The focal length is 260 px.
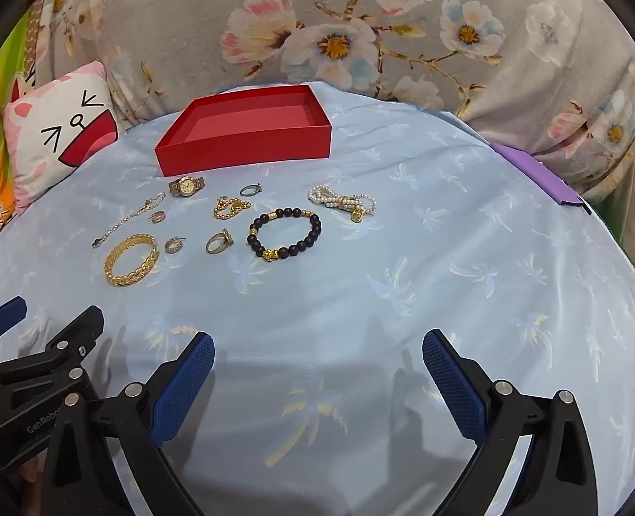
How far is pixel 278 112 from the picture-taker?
452 millimetres

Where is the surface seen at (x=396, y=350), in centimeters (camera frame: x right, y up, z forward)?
(4.7, -5.4, 14.1)

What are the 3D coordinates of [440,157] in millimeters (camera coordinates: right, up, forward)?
(195, 161, 357)

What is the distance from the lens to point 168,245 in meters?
0.202

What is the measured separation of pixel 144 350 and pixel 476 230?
0.307 meters

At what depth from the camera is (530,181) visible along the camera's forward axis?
37.7 cm

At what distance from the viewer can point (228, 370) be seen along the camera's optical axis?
0.423 ft

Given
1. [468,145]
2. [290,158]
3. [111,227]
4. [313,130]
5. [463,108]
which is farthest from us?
[463,108]

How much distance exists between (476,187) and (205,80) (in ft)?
2.065

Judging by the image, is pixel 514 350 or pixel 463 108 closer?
pixel 514 350

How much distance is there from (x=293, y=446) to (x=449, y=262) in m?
0.177

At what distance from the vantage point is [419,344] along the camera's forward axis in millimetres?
143

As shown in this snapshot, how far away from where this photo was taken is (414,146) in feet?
1.271

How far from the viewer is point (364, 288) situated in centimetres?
17.5

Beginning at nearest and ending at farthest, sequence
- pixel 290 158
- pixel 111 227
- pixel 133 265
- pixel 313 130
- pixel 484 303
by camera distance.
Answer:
1. pixel 484 303
2. pixel 133 265
3. pixel 111 227
4. pixel 313 130
5. pixel 290 158

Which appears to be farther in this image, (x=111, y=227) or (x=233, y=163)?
(x=233, y=163)

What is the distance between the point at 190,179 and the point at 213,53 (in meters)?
0.433

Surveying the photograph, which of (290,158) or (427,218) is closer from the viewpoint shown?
(427,218)

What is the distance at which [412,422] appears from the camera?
0.354 feet

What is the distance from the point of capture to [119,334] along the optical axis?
0.135 m

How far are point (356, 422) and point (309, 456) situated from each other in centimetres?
3.0

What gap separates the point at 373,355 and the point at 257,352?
66 mm

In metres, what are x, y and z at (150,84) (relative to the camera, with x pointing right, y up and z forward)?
(-0.436, 0.456, 0.453)
